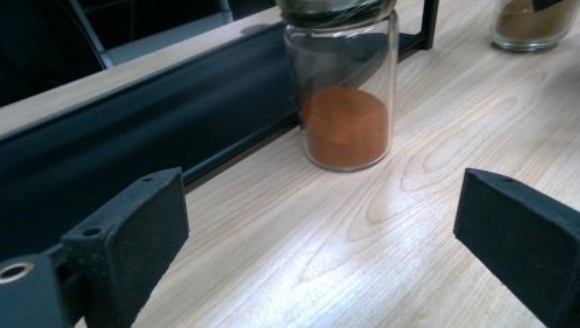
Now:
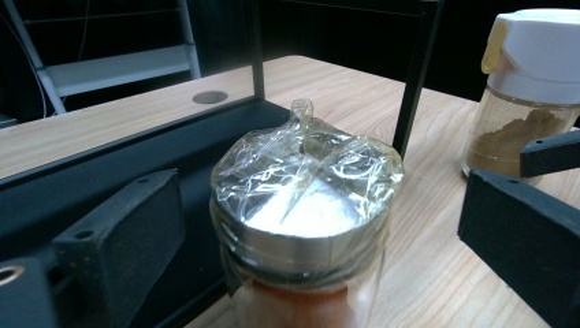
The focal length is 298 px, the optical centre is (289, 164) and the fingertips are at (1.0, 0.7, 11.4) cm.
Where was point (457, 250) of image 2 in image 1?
[479, 90]
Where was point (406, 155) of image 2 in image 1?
[437, 38]
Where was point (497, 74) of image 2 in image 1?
out of view
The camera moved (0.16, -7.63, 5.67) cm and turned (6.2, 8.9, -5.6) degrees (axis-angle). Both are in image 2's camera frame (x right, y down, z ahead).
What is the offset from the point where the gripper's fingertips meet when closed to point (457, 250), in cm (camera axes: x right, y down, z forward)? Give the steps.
Same point in image 1: (479, 90)
Lens distortion: small
With the camera's turn undone = (479, 90) rotated by (-6.2, -8.9, 5.6) degrees = (421, 143)
Disparity in y = 143 - 250 = -107 px
Pixels from centre = 143 - 164 = -21 px
Depth = (focal length * move down - pixels from centre * move ahead) / disparity = (298 * (-7.63) - (-21) * 5.67) / (-107) = (-2273.74 - (-119.07)) / (-107) = -2154.67 / (-107) = 20.1 cm
Right of the camera = (x - centre x) * depth / focal length = (457 - 289) * 20.1 / 298 = 11.3 cm
Down from the camera = (y - centre y) * depth / focal length = (250 - 164) * 20.1 / 298 = 5.8 cm
From the fingertips = (right, down, depth) - fingertips = (11.3, 5.8, 20.1) - (1.0, 0.7, 11.4) = (10.3, 5.1, 8.7) cm
If I closed now, would that point be between the fingertips? no
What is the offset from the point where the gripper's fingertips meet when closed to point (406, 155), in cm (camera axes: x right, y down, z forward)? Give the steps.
Same point in image 1: (437, 38)
Lens distortion: small
With the camera's turn undone = (437, 38) rotated by (-6.2, -8.9, 5.6) degrees = (388, 92)
Disparity in y = 92 - 155 = -63 px
Pixels from centre = 92 - 164 = -72 px
Depth = (focal length * move down - pixels from centre * move ahead) / disparity = (298 * (-7.63) - (-72) * 5.67) / (-63) = (-2273.74 - (-408.24)) / (-63) = -1865.5 / (-63) = 29.6 cm
Right of the camera = (x - centre x) * depth / focal length = (406 - 289) * 29.6 / 298 = 11.6 cm
Down from the camera = (y - centre y) * depth / focal length = (155 - 164) * 29.6 / 298 = -0.9 cm
From the fingertips = (right, down, depth) - fingertips = (11.6, -0.9, 29.6) - (1.0, 0.7, 11.4) = (10.6, -1.6, 18.2) cm
If I closed now, would that point be between the fingertips? no
